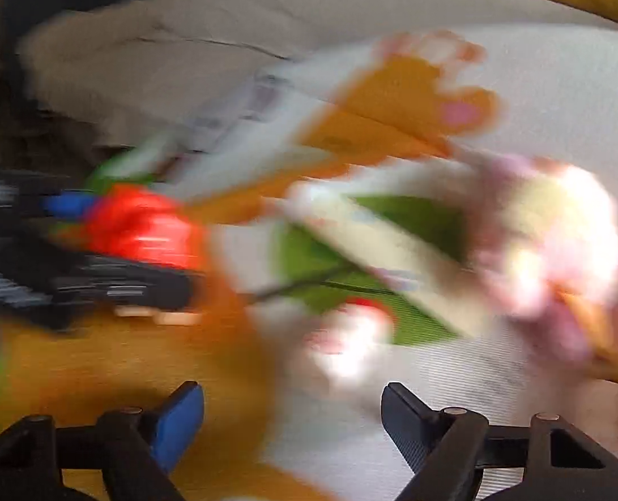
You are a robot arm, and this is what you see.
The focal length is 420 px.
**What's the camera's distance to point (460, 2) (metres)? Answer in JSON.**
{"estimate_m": 0.840}

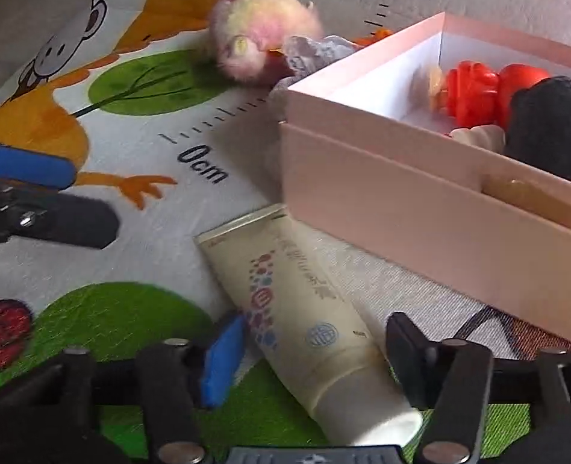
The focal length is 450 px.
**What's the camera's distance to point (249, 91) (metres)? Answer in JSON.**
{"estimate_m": 0.340}

